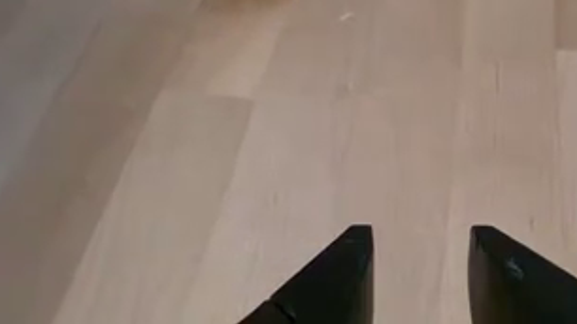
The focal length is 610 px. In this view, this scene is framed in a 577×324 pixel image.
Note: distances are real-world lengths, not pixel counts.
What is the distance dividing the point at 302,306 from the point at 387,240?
17.5 centimetres

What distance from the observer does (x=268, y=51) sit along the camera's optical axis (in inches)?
12.18

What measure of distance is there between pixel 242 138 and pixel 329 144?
3.9 cm

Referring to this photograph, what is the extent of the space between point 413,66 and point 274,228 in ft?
0.358

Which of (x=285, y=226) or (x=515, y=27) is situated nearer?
(x=285, y=226)

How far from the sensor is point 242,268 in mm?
243

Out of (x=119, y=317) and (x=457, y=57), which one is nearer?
(x=119, y=317)

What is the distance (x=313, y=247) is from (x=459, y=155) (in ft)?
0.252

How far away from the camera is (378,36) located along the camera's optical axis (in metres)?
0.309

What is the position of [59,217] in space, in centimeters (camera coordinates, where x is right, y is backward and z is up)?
(-9.3, -26.4, -2.3)

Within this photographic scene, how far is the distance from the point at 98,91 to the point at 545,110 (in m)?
0.212

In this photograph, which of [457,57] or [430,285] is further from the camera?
[457,57]

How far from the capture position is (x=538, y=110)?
0.273 metres

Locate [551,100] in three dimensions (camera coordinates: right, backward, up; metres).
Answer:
(0.124, -0.275, 0.029)

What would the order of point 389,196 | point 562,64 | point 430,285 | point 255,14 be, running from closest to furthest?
1. point 430,285
2. point 389,196
3. point 562,64
4. point 255,14

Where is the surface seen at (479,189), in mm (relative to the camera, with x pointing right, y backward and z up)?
(82, -252, -12)

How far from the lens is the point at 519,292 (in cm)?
7.6

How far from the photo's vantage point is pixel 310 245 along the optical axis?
245 millimetres

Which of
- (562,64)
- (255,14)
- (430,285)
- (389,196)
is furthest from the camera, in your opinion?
(255,14)

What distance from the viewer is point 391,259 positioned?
0.238 meters

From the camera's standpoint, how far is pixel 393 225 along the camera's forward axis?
24.7 centimetres

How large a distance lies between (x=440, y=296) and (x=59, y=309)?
0.469 ft

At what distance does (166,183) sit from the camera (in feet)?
0.881
